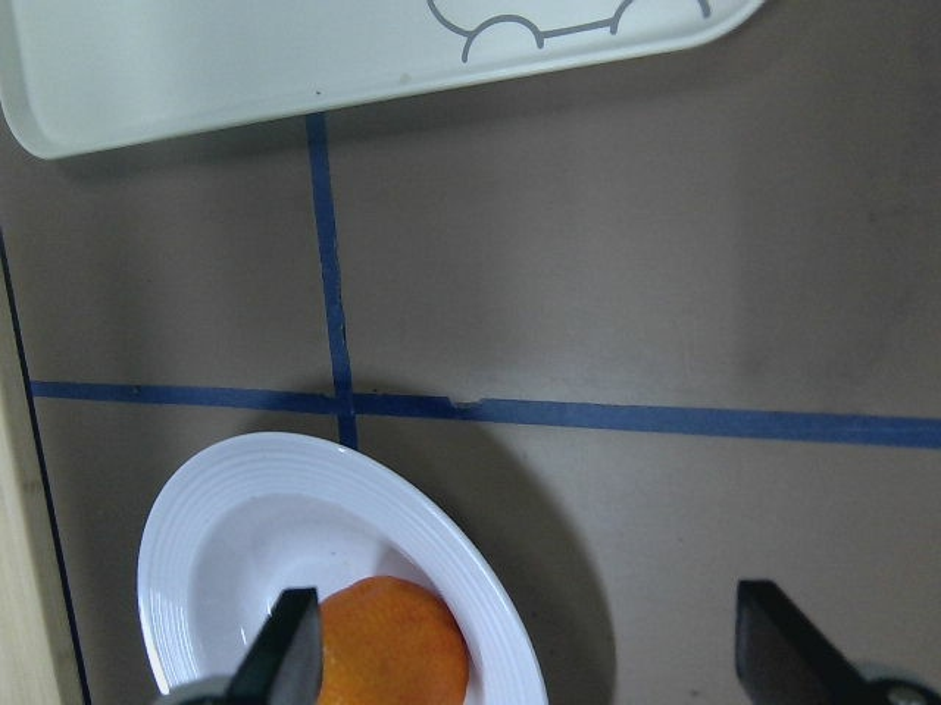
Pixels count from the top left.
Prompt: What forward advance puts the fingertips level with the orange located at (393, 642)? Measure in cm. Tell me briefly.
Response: 9.3 cm or so.

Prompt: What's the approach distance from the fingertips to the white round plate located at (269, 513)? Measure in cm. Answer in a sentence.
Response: I'd say 15.1 cm.

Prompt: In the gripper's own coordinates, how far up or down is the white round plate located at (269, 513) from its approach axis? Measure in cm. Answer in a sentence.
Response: You'd move 2.9 cm down.

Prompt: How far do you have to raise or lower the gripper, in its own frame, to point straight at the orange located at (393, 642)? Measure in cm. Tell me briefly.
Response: 6.0 cm down.

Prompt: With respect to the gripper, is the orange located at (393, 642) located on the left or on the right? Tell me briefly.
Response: Left!

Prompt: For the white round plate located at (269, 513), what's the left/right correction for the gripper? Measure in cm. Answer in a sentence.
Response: That's 10.6 cm left.

